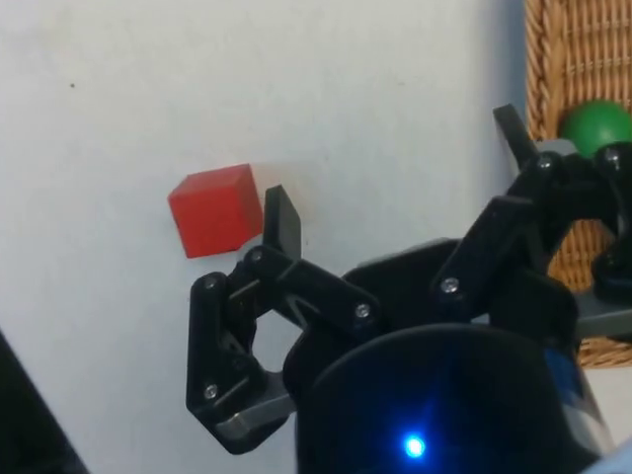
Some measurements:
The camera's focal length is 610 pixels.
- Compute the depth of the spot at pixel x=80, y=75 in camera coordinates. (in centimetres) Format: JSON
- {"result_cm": 44.6}
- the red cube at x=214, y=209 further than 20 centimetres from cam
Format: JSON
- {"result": true}
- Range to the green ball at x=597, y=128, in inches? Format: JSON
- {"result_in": 14.5}
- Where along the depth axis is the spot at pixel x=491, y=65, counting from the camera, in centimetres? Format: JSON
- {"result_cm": 41.2}
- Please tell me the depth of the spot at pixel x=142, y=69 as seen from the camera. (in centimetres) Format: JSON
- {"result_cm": 43.9}
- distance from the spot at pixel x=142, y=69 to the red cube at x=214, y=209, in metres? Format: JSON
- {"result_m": 0.114}
